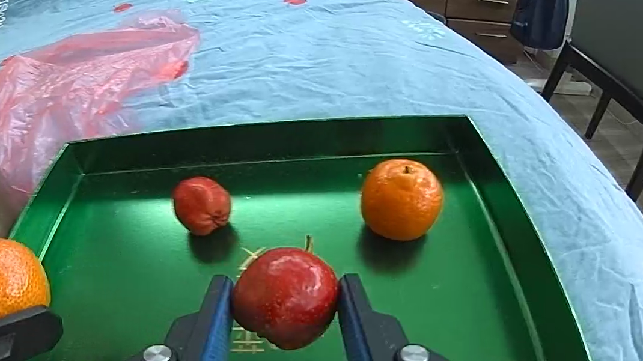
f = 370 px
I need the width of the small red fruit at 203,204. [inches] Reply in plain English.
Edge to edge, the small red fruit at 203,204 spans 1.2 inches.
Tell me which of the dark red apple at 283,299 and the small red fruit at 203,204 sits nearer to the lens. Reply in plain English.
Of the dark red apple at 283,299 and the small red fruit at 203,204, the camera is closer to the dark red apple.
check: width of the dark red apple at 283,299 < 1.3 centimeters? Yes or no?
No
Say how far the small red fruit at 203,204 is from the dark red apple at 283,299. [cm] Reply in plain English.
Straight-line distance, the small red fruit at 203,204 to the dark red apple at 283,299: 10.6 centimeters.
